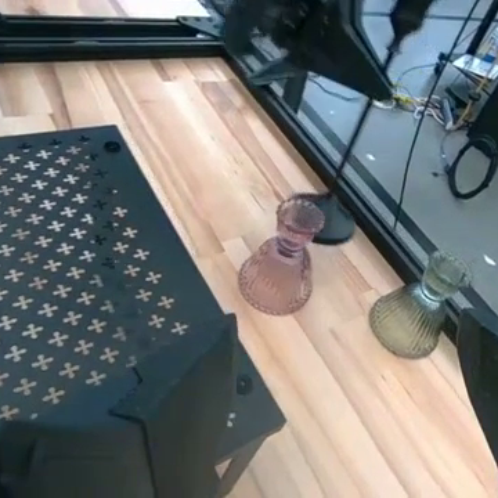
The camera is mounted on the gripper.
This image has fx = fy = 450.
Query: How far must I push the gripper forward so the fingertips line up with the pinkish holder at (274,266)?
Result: 26.5 centimeters
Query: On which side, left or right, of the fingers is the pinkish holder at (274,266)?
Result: left
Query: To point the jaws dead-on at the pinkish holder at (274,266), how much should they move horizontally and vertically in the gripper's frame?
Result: left 4.2 centimeters; down 9.3 centimeters
